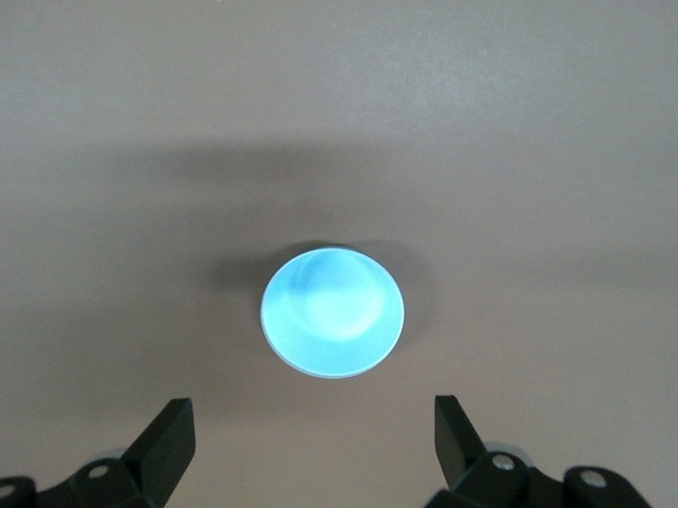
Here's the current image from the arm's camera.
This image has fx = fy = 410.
- the spot at column 448, row 377 vs the spot at column 428, row 55 nearer: the spot at column 428, row 55
- viewer distance to the spot at column 573, row 336: 388 mm
- line length the spot at column 190, row 326 to the spot at column 334, row 307: 144 mm
- depth to the spot at column 620, row 318: 381 mm
